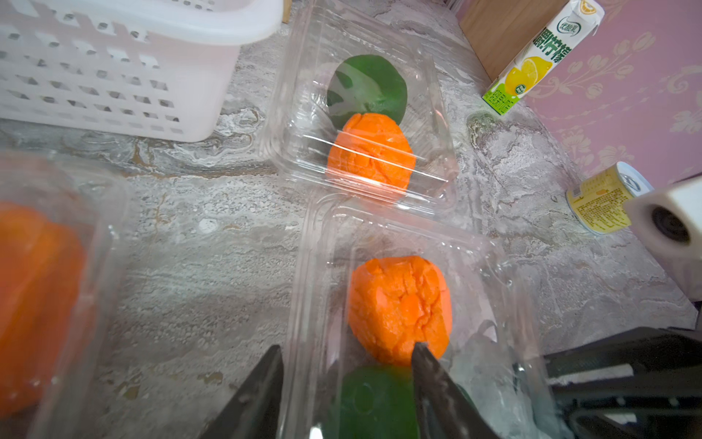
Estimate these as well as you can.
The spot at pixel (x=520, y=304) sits 23.4 cm from the camera.
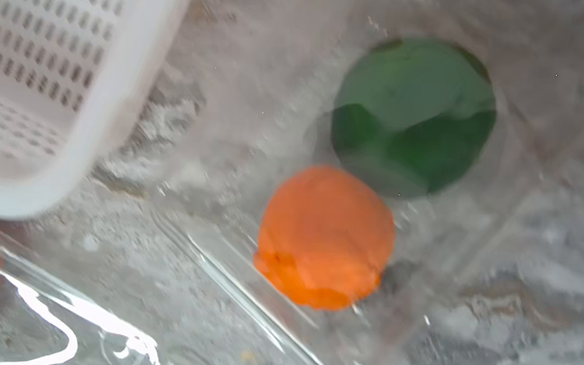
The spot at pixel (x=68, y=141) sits 13.3 cm from the camera.
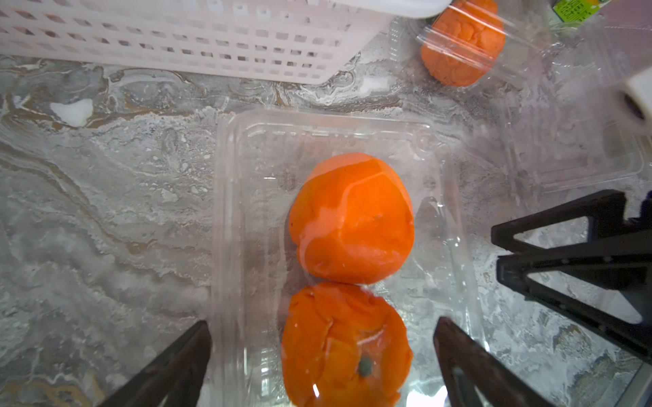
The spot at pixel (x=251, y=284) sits 15.4 cm from the camera.
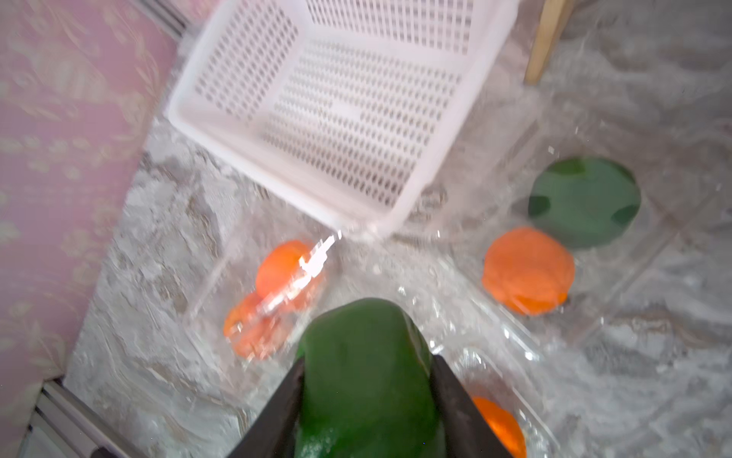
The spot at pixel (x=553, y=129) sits 26.5 cm from the camera.
